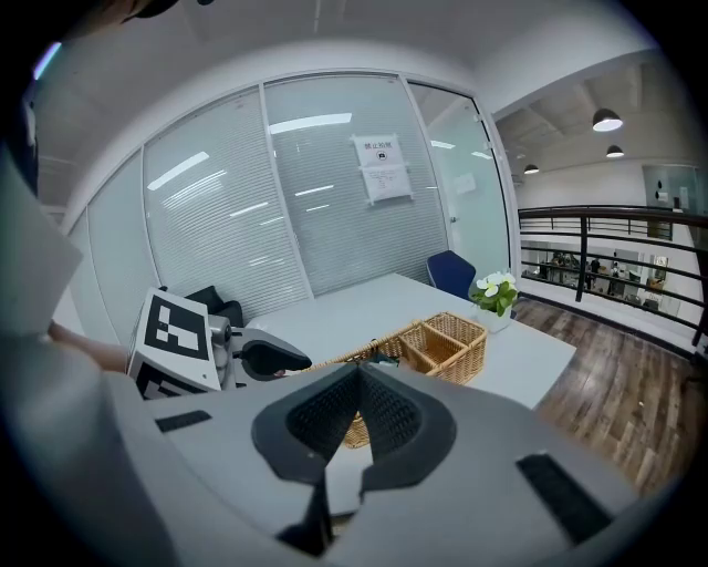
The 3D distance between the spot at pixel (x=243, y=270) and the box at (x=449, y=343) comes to 112.8 centimetres.
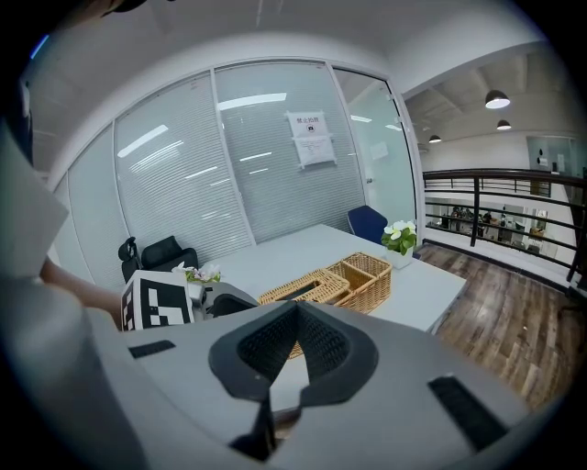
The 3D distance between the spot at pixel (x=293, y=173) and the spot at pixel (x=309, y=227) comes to 46.5 centimetres.
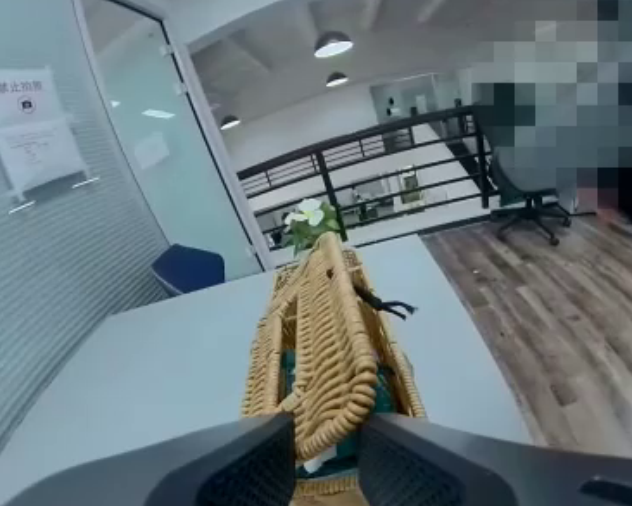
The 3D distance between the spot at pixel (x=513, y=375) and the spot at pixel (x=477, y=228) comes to 150.6 centimetres.
